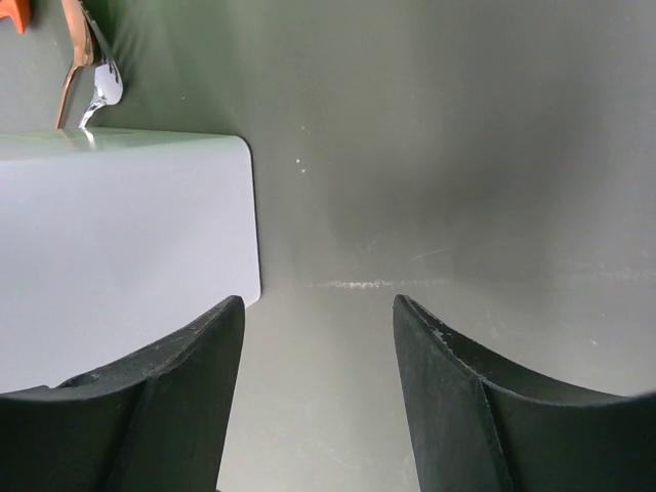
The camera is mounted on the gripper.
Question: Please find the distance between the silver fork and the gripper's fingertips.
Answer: The gap from the gripper tips to the silver fork is around 0.190 m.

